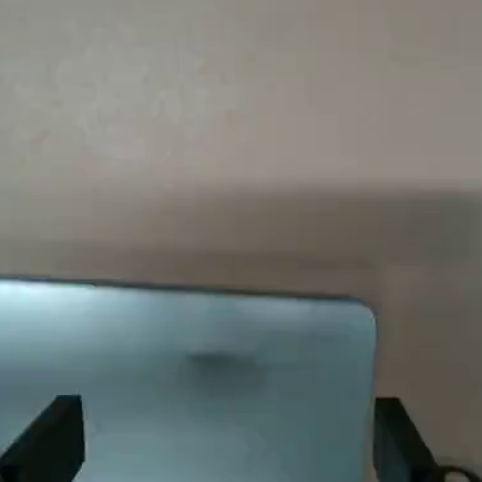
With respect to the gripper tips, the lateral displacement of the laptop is 0.6 cm left.
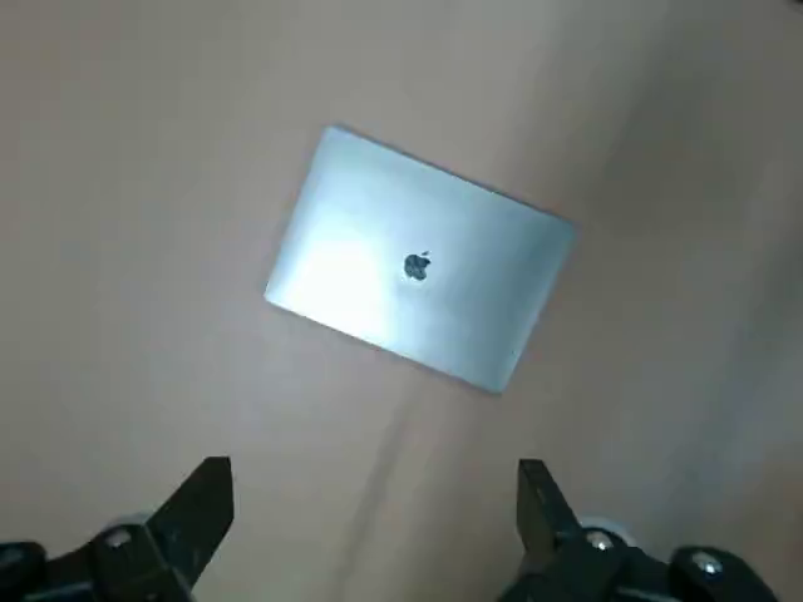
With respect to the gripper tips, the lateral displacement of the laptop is 1.4 cm right.
